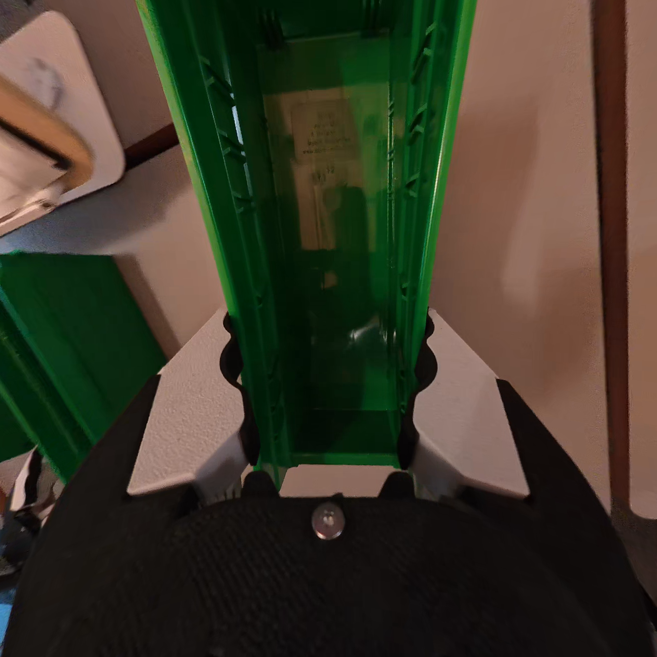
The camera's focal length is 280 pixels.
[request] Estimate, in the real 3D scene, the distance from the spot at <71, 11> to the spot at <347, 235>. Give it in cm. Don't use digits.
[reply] Forty-one centimetres
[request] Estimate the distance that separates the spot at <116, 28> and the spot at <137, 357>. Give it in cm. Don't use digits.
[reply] Thirty-seven centimetres
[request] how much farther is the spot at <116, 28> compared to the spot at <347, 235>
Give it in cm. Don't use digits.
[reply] Ten centimetres
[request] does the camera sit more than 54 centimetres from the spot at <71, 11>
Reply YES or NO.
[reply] NO
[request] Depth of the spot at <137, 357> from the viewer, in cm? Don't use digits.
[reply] Thirty-eight centimetres
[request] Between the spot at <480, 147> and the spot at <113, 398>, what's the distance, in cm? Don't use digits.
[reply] Forty-eight centimetres
